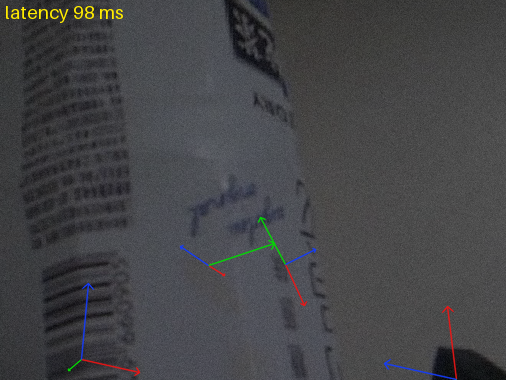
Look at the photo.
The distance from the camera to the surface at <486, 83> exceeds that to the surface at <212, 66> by 0.079 metres.
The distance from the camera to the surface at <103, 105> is 0.123 metres.
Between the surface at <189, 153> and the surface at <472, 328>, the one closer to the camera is the surface at <189, 153>.
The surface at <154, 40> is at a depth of 0.129 metres.
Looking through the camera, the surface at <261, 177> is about 0.128 metres away.
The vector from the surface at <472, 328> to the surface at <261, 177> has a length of 0.078 metres.
